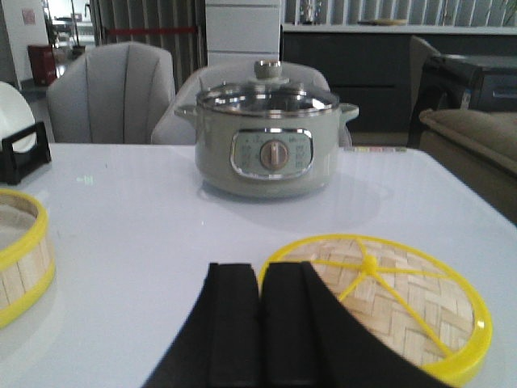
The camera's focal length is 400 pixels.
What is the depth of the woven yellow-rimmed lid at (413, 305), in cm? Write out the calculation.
Physical span ~ 21.3 cm
Endpoints: (295, 242), (488, 346)
Span in pixels = sqrt((488 - 295)**2 + (346 - 242)**2) = 219 px
Depth = focal length * physical span / span in pixels = 400 * 21.3 / 219 = 38.9 cm
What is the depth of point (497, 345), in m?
0.36
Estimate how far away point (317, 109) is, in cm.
59.0
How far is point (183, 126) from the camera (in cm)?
96.3
